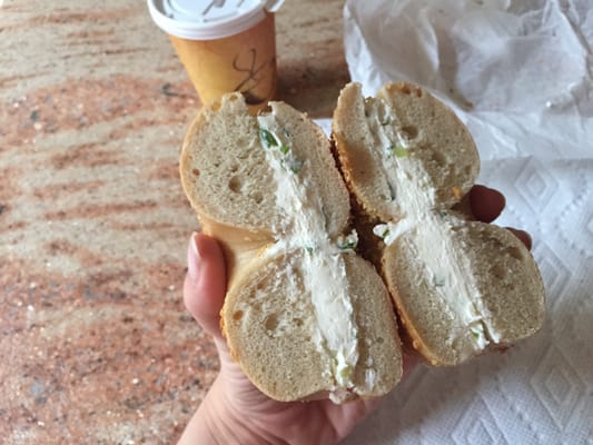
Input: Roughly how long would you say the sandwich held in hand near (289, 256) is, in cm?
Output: I'd put the sandwich held in hand near (289, 256) at 11.0 cm.
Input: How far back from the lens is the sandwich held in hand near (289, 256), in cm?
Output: It's 32.1 cm away.
